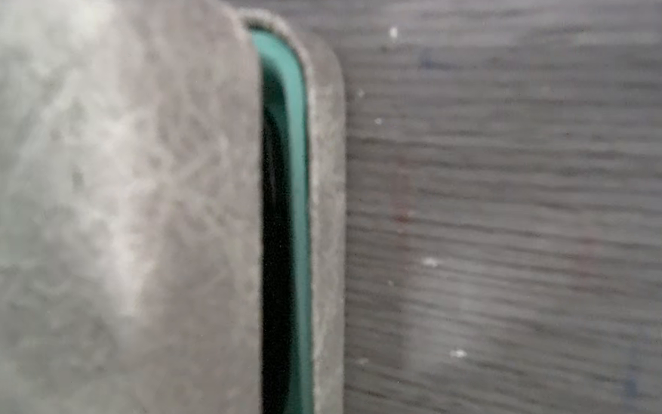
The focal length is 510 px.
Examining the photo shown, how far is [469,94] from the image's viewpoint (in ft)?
0.241

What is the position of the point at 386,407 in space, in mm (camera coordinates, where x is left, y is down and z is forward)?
(-10, 34, 89)

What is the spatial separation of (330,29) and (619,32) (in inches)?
1.56

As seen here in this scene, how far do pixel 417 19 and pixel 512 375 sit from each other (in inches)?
2.07

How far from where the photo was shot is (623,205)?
6.8cm

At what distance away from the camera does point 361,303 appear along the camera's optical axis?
0.285 ft

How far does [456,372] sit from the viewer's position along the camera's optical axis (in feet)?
0.270

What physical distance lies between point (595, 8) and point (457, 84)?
0.019 m

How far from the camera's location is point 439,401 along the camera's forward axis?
0.085 meters

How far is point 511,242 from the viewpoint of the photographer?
0.246 ft

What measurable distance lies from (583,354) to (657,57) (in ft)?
0.128

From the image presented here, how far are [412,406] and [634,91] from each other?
2.23 inches

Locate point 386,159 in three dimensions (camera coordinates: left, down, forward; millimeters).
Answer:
(-9, -7, 80)

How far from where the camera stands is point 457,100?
74 millimetres

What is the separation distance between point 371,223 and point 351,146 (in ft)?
0.040

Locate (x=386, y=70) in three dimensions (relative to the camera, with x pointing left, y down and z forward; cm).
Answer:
(-0.8, -1.9, 7.8)

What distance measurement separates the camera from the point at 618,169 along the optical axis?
68 mm

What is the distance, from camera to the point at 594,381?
0.074 meters
